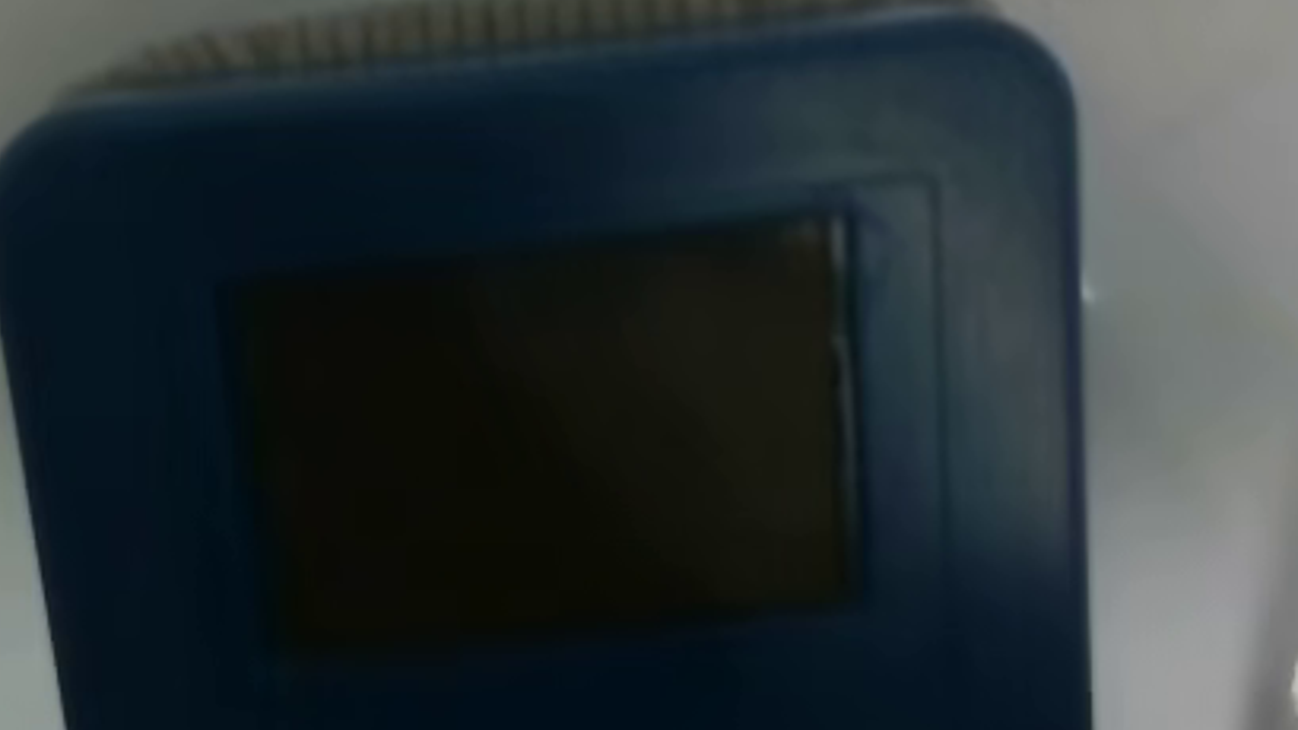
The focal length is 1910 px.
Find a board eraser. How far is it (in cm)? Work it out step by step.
Position in the image: (556, 598)
Endpoints: (48, 601), (1082, 577)
Span in pixels = √((1082 − 48)² + (601 − 577)²) = 1034 px
True span ≈ 5.2 cm
Depth = focal length × true span / span in pixels = 1910 × 5.2 / 1034 = 9.6 cm
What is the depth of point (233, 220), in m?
0.093
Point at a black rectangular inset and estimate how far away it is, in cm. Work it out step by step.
Position in the image: (537, 423)
Endpoints: (251, 476), (847, 407)
Span in pixels = √((847 − 251)² + (476 − 407)²) = 600 px
True span ≈ 3.0 cm
Depth = focal length × true span / span in pixels = 1910 × 3.0 / 600 = 9.6 cm
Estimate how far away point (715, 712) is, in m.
0.098
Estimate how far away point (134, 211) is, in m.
0.093
